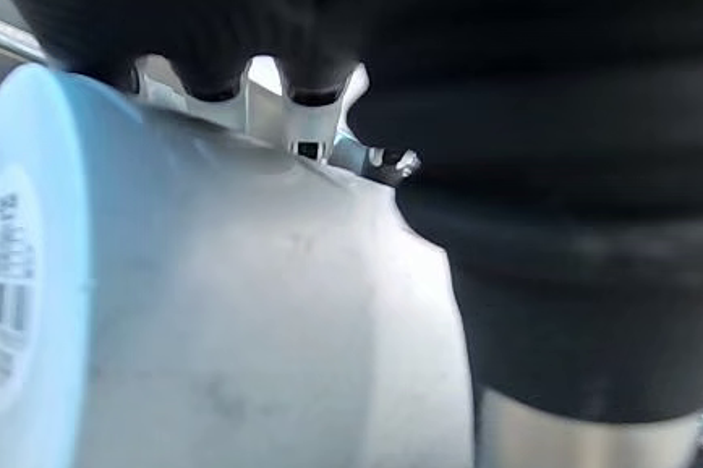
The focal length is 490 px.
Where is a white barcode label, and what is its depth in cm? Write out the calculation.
Location: (10, 261)
Endpoints: (2, 407), (14, 168)
Size in pixels = √((14 − 2)² + (407 − 168)²) = 239 px
True size ≈ 4.2 cm
Depth = focal length × true size / size in pixels = 490 × 4.2 / 239 = 8.6 cm
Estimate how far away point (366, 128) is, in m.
0.06
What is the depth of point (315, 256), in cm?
8.7
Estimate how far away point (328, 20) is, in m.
0.06
